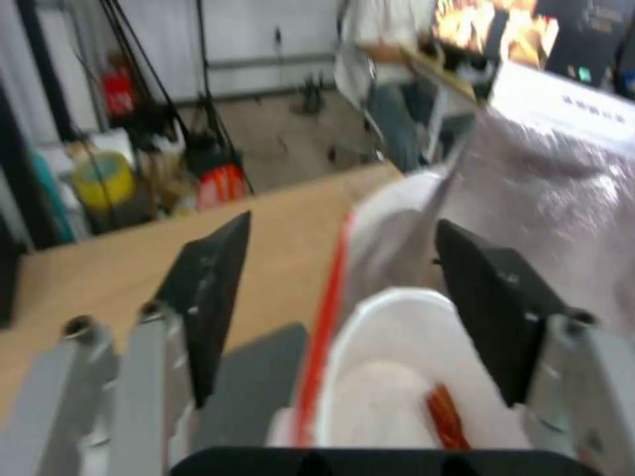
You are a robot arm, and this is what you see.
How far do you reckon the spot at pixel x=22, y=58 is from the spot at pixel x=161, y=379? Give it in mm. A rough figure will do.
1291

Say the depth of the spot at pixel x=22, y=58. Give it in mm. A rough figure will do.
950

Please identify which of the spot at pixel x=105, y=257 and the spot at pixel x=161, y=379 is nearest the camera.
spot at pixel x=161, y=379

